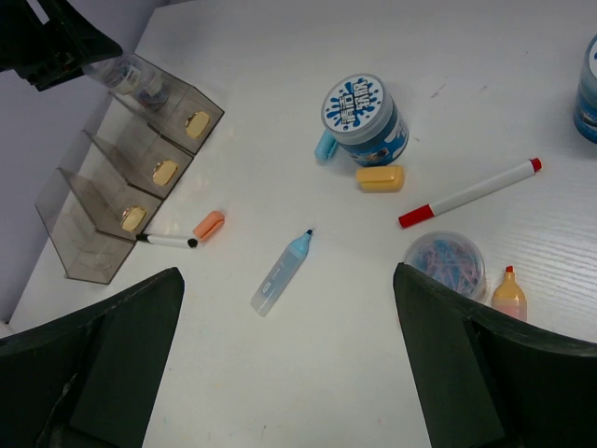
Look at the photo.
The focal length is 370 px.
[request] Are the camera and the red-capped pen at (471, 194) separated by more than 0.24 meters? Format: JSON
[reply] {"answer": true}
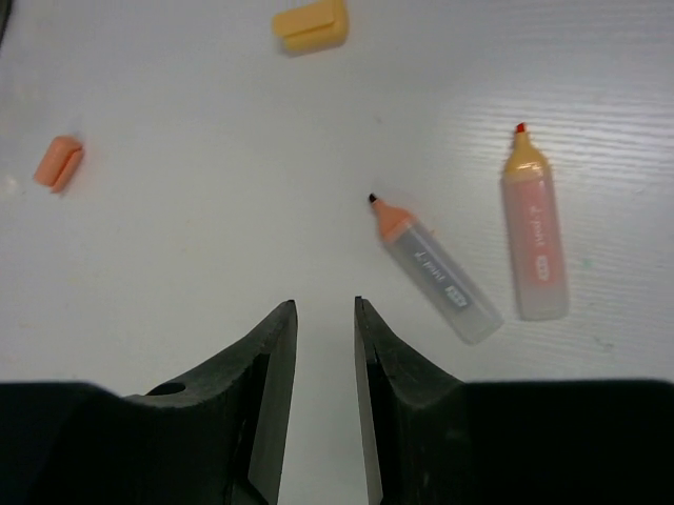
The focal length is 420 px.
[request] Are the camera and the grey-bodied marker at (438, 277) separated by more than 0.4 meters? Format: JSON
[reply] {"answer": false}
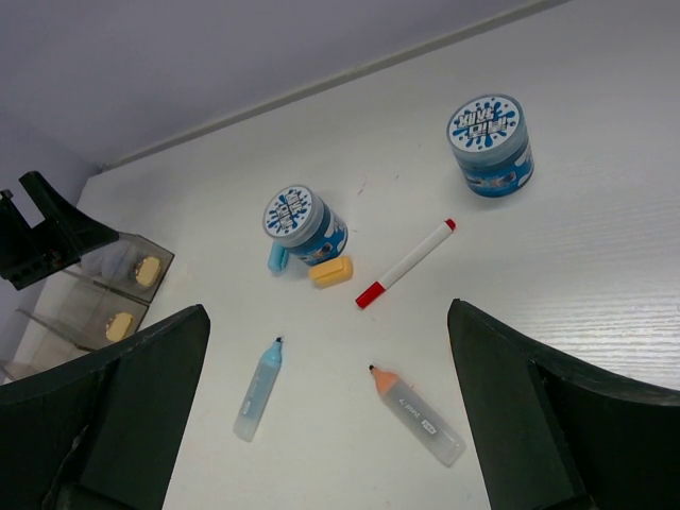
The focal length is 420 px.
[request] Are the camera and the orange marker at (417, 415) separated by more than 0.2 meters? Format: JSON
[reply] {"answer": true}
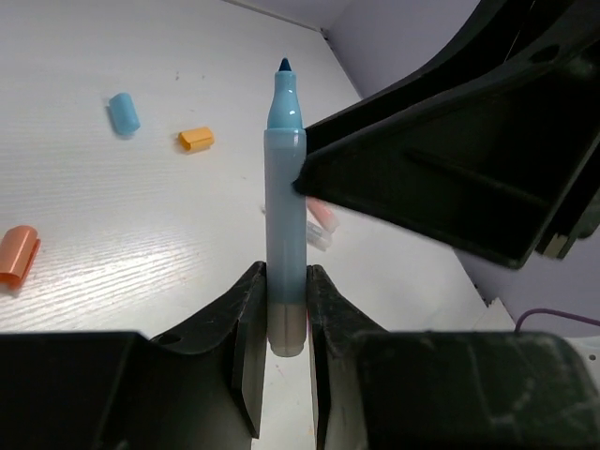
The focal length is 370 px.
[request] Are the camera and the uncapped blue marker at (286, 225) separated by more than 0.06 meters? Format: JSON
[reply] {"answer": true}
